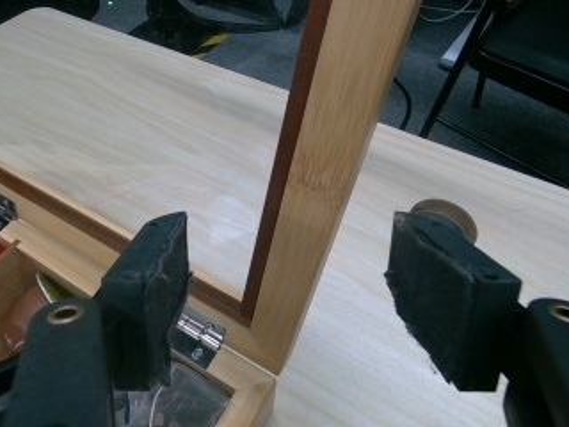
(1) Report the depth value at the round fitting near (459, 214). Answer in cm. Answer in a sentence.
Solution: Seen from the camera, the round fitting near (459, 214) lies at a depth of 30.9 centimetres.
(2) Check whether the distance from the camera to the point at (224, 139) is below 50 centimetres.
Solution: Yep
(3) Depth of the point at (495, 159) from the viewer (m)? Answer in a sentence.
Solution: In this image, the depth of the point at (495, 159) is roughly 1.200 metres.
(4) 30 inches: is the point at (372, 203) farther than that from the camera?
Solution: Nope
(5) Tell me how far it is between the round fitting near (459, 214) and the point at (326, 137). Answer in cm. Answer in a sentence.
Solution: In the real scene, the round fitting near (459, 214) and the point at (326, 137) are separated by 23.8 centimetres, point to point.
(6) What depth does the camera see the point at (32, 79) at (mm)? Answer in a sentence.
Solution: Along the camera's viewing axis, the point at (32, 79) is 386 millimetres out.
